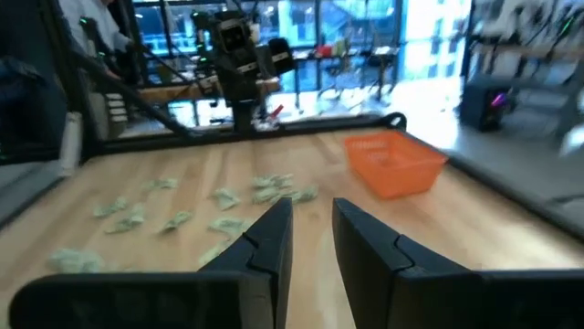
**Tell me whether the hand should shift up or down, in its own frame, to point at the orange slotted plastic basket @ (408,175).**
Shift down.

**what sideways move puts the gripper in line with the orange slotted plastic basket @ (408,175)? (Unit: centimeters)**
16.0 centimetres to the right.

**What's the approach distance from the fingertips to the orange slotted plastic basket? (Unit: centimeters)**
The orange slotted plastic basket: 30.3 centimetres.

